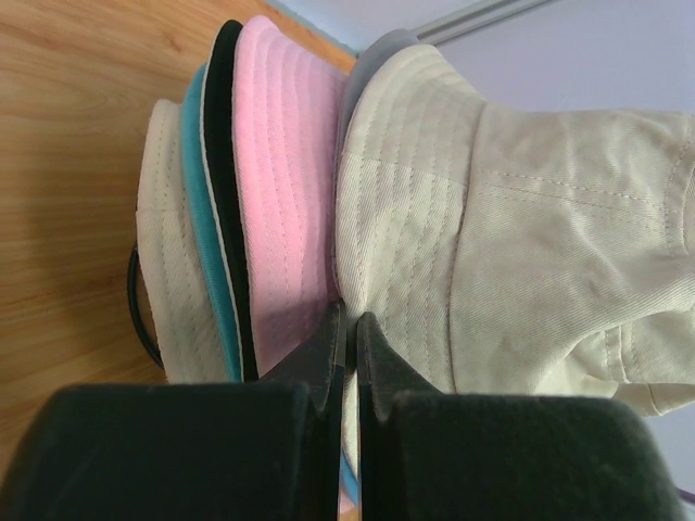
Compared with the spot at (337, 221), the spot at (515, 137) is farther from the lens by 1.3in.
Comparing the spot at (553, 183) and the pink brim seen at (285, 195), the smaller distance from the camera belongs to the pink brim seen at (285, 195).
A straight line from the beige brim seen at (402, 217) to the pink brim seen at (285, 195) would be 1.7in long.
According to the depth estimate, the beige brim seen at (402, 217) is 6.0in from the camera.
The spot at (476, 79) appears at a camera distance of 26.3in.
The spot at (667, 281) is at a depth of 5.7in.
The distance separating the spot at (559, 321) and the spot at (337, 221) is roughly 3.3in.
